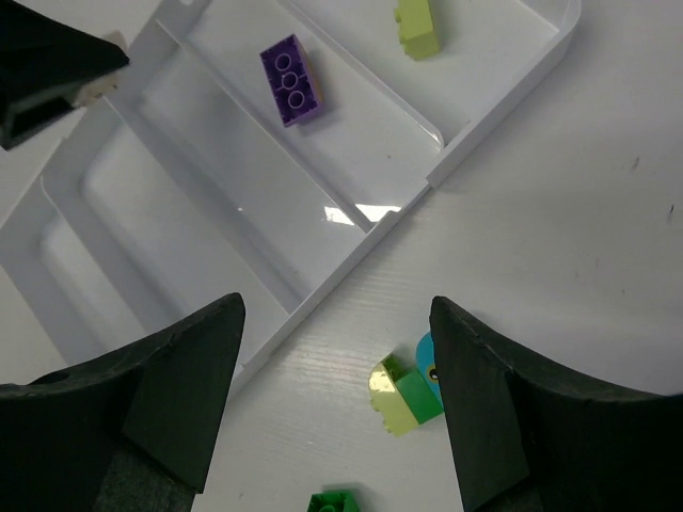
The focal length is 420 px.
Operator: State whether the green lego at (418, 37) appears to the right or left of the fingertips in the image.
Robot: Right.
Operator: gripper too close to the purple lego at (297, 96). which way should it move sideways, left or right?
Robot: Right.
